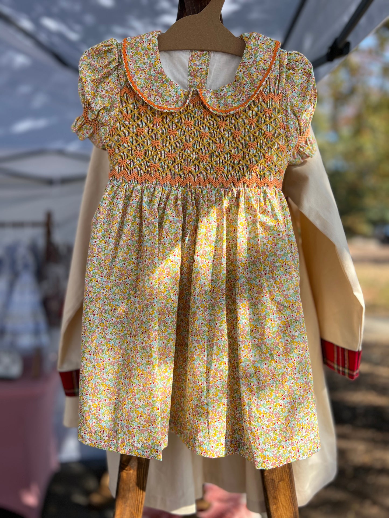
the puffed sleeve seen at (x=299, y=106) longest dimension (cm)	14.0
